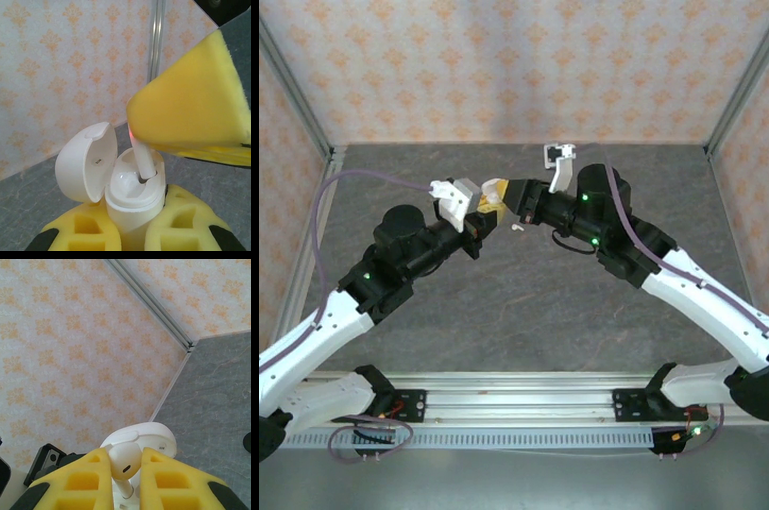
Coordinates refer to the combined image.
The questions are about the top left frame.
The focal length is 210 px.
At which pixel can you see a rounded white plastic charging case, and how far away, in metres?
(132,197), 0.067 metres

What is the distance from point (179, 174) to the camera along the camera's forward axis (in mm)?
612

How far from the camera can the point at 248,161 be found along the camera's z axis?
8.3 cm

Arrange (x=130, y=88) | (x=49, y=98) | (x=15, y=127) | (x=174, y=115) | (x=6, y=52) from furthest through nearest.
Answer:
(x=130, y=88) > (x=49, y=98) > (x=15, y=127) > (x=6, y=52) > (x=174, y=115)

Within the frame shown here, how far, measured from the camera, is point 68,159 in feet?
0.216

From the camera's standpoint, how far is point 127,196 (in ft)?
0.223

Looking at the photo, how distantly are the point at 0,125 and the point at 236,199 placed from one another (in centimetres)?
64.8

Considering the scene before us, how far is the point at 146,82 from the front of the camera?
35.11 inches

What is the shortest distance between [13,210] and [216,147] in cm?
56.1

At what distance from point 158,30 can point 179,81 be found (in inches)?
31.52

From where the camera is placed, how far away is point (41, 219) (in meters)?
0.477

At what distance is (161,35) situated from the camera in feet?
2.580

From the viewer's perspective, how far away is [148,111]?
2.64 inches

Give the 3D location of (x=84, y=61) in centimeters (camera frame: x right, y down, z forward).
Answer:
(-12.6, -19.9, 64.3)

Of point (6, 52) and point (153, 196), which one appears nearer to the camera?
point (153, 196)

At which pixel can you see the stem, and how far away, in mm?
(144,163), 74 mm

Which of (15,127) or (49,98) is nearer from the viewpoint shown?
(15,127)

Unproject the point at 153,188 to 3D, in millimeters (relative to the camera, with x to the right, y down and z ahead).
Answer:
(9, 21, 68)

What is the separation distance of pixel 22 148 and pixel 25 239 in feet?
0.848
